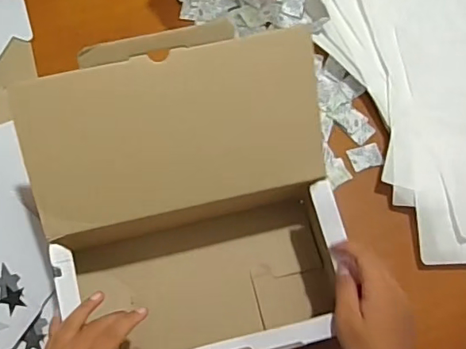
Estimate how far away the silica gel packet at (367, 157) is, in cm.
63.1
